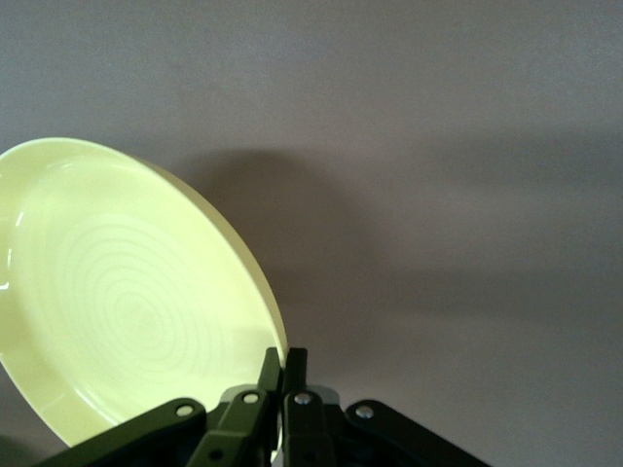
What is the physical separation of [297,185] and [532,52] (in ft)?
0.503

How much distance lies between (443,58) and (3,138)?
0.305 m

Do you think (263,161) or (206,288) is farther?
(263,161)

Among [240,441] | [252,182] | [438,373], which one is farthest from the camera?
[438,373]

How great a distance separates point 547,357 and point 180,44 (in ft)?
1.052

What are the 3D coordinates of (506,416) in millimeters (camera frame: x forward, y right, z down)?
(282, 146, 138)

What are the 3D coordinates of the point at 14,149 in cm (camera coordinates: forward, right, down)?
(15.4, -12.3, -3.5)

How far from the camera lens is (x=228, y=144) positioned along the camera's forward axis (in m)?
0.246

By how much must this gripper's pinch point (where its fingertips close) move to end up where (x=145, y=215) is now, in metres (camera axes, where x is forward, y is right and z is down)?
(0.008, -0.066, -0.069)

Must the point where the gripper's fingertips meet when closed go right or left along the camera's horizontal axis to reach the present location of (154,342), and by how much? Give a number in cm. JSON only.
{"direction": "left", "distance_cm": 7.5}

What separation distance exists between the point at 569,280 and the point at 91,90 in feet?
1.110

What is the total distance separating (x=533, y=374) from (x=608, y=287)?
7.8 centimetres

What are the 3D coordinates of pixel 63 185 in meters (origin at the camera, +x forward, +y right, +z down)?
(0.177, -0.119, -0.024)

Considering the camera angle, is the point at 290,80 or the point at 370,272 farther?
the point at 370,272

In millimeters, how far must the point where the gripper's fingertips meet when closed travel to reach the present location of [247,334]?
27

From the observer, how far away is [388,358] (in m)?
0.281

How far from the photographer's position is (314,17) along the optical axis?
214 mm

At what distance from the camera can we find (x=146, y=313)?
0.195 metres

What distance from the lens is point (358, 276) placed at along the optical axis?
0.262 m

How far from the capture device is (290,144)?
240mm

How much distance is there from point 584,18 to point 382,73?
106mm

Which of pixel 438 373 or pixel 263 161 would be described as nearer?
pixel 263 161

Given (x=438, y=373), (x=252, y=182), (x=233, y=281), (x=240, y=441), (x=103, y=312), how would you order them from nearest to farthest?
(x=240, y=441), (x=233, y=281), (x=103, y=312), (x=252, y=182), (x=438, y=373)

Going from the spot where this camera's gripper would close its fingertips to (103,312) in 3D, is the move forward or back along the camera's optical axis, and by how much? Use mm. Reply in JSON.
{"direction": "forward", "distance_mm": 40}

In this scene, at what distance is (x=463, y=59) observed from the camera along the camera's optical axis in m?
0.210

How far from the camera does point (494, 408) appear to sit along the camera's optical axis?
0.281 meters

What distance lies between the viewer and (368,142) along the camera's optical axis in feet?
0.762
